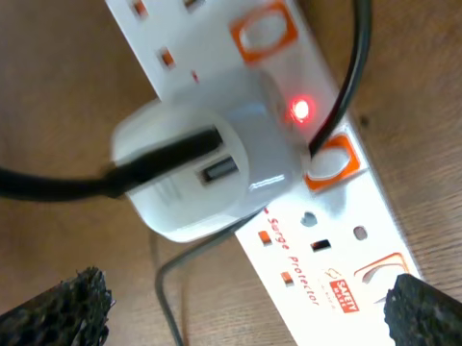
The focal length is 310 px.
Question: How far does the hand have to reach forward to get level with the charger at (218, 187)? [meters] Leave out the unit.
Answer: 0.015

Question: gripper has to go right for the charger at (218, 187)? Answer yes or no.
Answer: no

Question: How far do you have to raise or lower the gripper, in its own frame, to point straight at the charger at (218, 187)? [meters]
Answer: up 0.026

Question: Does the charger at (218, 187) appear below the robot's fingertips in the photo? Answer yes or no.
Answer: no

